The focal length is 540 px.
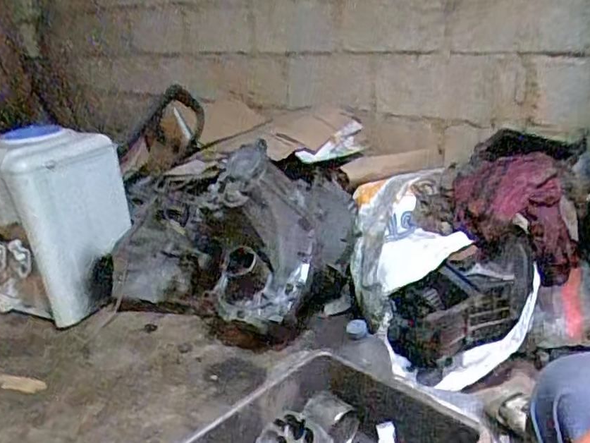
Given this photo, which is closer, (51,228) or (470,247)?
(470,247)

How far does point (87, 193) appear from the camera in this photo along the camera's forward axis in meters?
1.432

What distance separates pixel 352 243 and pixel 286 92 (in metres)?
0.805

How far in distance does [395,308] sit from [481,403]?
0.794ft

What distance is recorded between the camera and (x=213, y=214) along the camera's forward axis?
1235mm

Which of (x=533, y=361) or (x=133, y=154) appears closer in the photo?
(x=533, y=361)

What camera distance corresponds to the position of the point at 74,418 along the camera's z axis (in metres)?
1.154

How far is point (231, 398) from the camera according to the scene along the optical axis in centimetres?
117.7

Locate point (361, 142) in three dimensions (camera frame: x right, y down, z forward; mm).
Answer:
(207, -245, 1660)

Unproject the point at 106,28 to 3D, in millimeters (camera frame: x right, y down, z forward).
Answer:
(-572, -587, 1675)

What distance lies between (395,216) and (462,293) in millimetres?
269

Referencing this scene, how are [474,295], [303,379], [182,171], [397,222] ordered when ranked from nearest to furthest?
[303,379], [474,295], [397,222], [182,171]

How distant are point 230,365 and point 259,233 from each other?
327 millimetres

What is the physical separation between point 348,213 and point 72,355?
779 mm

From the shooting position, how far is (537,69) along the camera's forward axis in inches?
54.39

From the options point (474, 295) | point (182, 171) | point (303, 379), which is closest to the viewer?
point (303, 379)

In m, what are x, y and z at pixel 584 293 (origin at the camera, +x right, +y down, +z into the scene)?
(0.693, 0.173, 1.266)

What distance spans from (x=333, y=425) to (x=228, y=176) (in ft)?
1.854

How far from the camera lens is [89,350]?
138.1 centimetres

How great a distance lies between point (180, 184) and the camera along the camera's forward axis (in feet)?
5.017

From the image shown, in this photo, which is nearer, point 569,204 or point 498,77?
point 569,204

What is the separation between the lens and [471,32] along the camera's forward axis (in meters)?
1.417

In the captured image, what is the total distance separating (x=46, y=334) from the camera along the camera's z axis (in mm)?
1444
